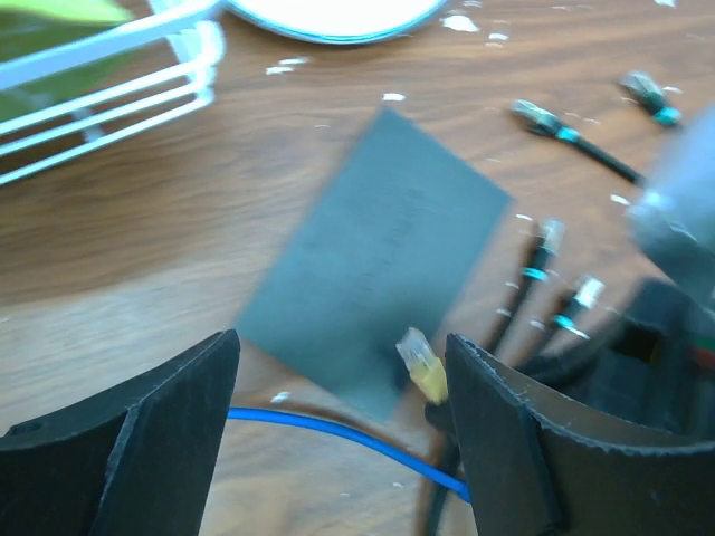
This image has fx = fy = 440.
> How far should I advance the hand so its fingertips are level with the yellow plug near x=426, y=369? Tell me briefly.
The gripper's remaining advance to be level with the yellow plug near x=426, y=369 is 0.5 in.
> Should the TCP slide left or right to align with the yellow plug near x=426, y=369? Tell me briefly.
Relative to the end effector, the yellow plug near x=426, y=369 falls on the right.
